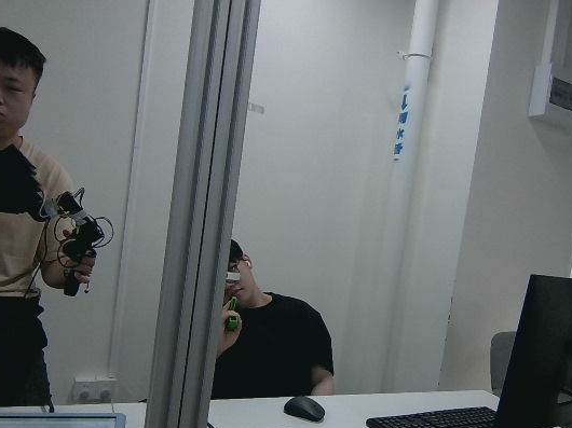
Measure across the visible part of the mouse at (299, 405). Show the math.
Real span ≈ 9.8 cm
Opposite edges: (286, 402), (323, 413)
Span in the image = sqrt((323 - 286)^2 + (413 - 402)^2) = 39 px
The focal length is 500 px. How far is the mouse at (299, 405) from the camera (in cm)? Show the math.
Distance from the camera = focal length * real span / span in the image = 500 * 9.8 / 39 = 125.6 cm
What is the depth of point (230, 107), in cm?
51.3
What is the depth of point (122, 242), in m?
2.321
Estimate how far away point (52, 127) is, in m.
2.157
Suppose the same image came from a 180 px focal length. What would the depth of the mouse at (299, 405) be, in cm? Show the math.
Distance from the camera = focal length * real span / span in the image = 180 * 9.8 / 39 = 45.2 cm
